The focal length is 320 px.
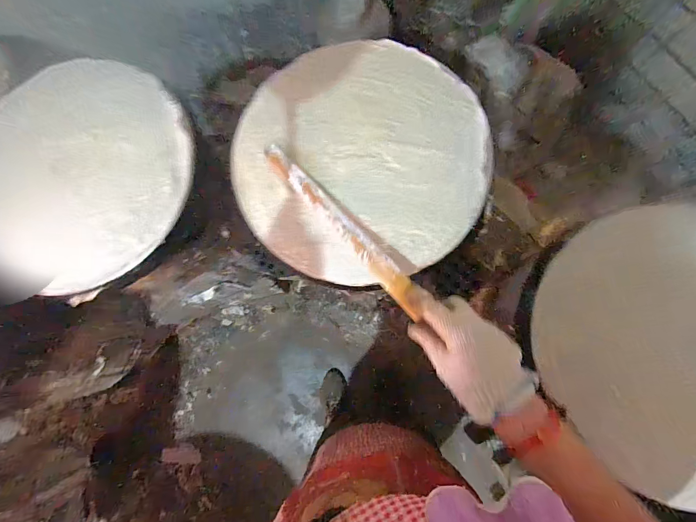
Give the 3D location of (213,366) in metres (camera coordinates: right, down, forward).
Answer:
(-0.568, 0.446, 1.360)

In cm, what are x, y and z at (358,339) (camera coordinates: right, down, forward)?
(4.3, 32.0, 131.2)

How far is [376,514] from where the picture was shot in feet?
0.975

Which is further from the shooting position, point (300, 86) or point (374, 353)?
point (374, 353)

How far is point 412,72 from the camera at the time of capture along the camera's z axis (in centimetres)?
50.4

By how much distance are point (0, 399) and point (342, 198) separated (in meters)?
0.761

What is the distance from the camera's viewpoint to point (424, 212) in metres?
0.463

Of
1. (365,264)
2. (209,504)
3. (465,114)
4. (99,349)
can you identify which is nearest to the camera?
(365,264)

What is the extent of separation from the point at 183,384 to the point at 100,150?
3.649 ft

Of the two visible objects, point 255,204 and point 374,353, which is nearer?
point 255,204

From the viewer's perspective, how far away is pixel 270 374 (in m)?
1.362

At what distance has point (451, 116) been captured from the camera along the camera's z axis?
1.597ft

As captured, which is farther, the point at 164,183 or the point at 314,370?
the point at 314,370

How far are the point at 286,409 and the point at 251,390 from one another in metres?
0.176

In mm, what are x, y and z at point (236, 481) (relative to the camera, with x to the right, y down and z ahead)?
(-446, 882, 1294)

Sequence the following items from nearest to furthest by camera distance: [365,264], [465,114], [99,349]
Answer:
[365,264] → [465,114] → [99,349]

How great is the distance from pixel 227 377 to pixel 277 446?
348 mm

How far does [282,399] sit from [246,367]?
207mm

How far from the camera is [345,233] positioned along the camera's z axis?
1.467 ft

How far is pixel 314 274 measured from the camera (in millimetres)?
471

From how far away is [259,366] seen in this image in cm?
137.2

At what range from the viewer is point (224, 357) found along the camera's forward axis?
136.9 centimetres

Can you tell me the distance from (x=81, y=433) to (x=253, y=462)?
652 millimetres
